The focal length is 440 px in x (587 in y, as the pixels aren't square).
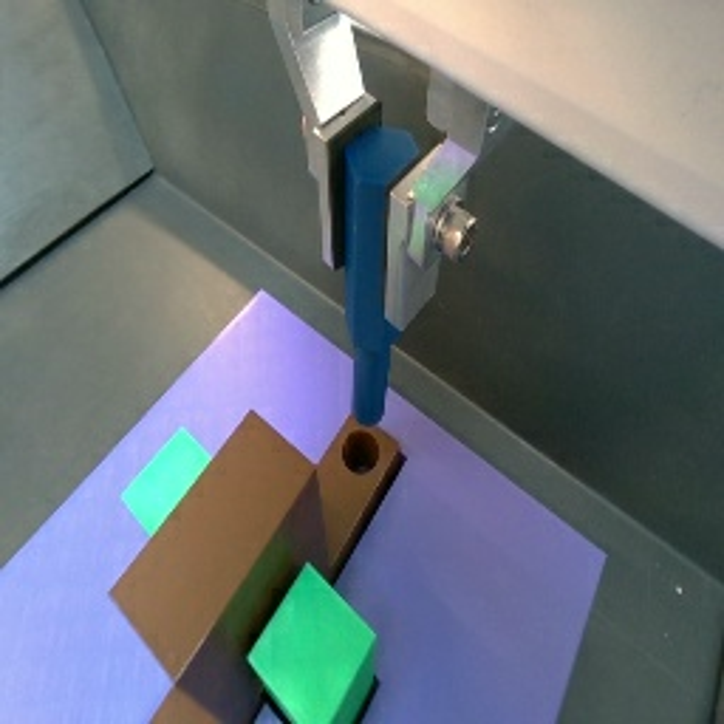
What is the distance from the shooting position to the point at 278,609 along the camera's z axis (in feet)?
0.482

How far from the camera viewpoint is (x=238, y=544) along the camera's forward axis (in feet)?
0.432

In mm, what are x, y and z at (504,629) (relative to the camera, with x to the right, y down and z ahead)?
(66, 88, 193)

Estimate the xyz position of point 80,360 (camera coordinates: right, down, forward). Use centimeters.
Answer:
(-21.2, -0.1, 33.9)

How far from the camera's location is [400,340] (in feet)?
1.104

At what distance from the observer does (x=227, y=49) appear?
1.096 feet

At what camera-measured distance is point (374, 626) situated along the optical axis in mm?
195

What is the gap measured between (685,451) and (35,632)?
332mm

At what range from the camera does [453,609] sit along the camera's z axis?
197mm

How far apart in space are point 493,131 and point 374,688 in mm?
166

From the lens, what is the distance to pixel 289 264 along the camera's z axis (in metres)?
0.381

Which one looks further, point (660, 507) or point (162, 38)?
point (162, 38)

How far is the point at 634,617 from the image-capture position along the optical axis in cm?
24.4

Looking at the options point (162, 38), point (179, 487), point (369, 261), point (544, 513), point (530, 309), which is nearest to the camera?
point (369, 261)

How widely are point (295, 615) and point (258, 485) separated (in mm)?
36

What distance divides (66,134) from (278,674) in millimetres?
441

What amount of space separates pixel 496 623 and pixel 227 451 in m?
0.132

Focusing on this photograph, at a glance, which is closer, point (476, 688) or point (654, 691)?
point (476, 688)

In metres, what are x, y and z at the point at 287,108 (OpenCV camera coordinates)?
(-0.048, -0.137, 0.318)

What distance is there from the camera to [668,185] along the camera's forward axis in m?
0.062

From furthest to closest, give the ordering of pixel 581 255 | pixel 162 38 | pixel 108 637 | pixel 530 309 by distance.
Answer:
pixel 162 38
pixel 530 309
pixel 581 255
pixel 108 637

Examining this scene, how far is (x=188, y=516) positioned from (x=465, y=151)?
0.371ft

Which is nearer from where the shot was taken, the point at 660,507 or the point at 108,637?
the point at 108,637
